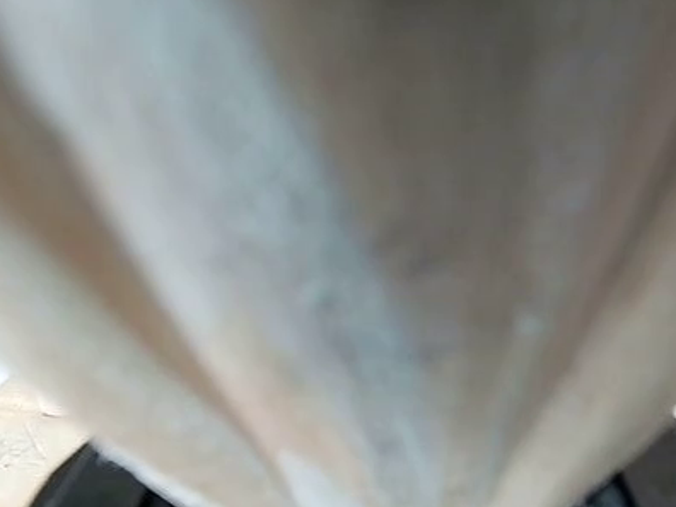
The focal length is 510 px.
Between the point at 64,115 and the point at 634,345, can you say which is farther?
the point at 64,115

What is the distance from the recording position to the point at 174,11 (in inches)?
3.01

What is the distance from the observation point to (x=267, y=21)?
7.2 centimetres

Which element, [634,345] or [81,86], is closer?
[634,345]

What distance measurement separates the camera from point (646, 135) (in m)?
0.063

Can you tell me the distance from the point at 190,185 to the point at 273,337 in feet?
0.080

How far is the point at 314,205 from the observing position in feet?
0.218

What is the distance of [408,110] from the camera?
0.066 meters

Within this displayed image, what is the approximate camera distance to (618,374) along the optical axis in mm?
56

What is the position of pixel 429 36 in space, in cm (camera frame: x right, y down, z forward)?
(1.2, -2.7, 6.7)

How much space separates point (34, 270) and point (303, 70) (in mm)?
48

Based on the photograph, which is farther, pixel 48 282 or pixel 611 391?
pixel 48 282

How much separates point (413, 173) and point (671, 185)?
0.107 ft

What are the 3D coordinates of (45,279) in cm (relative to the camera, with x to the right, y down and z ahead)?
(-4.1, 0.4, 7.8)

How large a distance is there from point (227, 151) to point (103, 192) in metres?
0.020

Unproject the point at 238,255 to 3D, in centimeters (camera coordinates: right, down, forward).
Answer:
(-1.3, 0.0, 6.8)

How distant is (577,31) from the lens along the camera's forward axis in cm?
6.5

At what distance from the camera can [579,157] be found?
0.205ft

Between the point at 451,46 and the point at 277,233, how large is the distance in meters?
0.032

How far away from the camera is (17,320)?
82 mm
